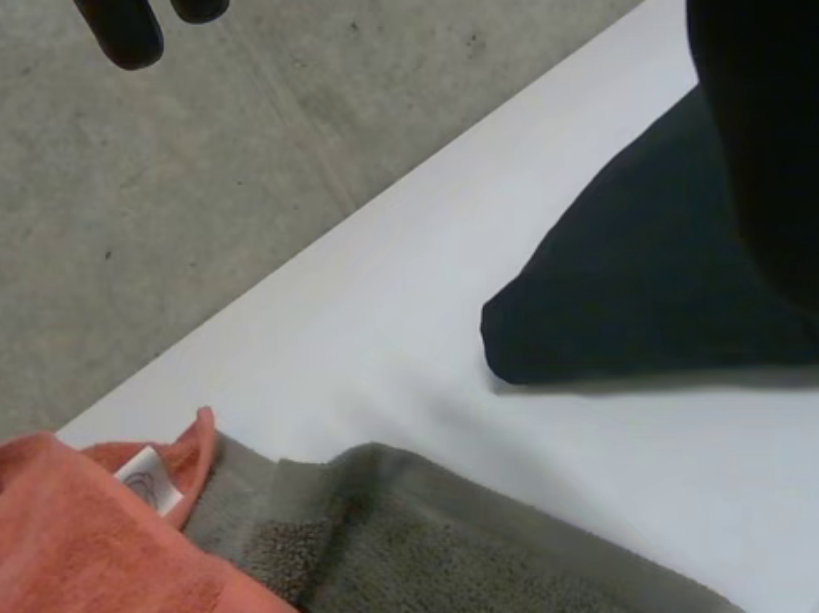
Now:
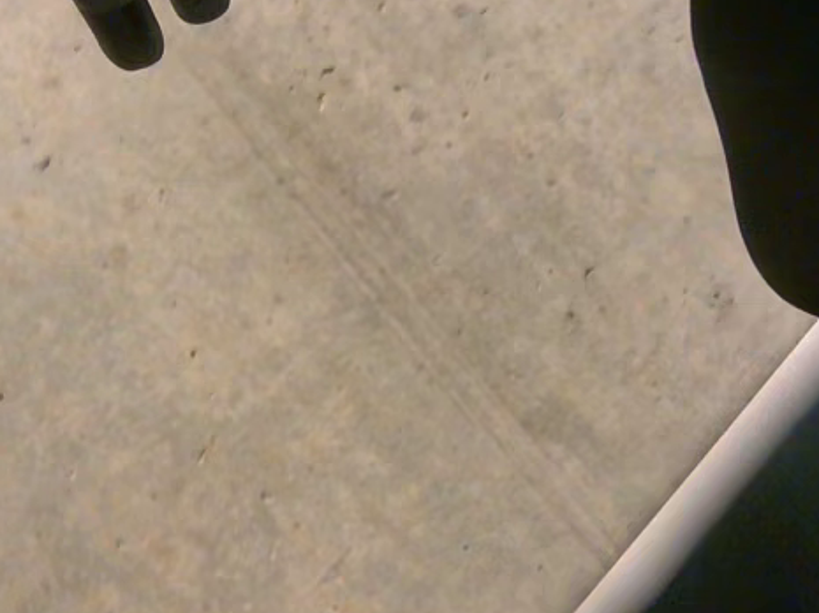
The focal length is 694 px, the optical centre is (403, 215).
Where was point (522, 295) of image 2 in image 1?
[317, 1]
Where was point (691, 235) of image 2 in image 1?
out of view
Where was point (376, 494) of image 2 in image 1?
[173, 131]
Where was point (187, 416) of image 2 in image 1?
[14, 39]
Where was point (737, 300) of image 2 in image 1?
[488, 45]
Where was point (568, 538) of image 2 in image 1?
[320, 191]
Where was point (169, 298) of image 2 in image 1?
out of view
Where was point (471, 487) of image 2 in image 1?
[251, 140]
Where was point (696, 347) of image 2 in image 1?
[448, 74]
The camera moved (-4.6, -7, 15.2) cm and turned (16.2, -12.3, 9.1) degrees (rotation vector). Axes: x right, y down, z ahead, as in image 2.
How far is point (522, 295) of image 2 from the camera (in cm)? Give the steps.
Match in image 1: (317, 1)
Lens distortion: small
Without the rotation = (317, 1) rotated by (-16.2, 12.3, -9.1) degrees = (451, 208)
Shift in y = 208 - 295 = -87 px
Pixels from centre = 208 - 215 = -7 px
Depth = (focal length * move down - pixels from centre * move ahead) / shift = (694 * (-7) - (-7) * 15.2) / (-87) = (-4858 - (-106.4)) / (-87) = -4751.6 / (-87) = 54.6 cm
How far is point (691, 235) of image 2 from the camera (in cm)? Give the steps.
Match in image 1: out of view, so can't triangulate
Depth ~ 59.0 cm
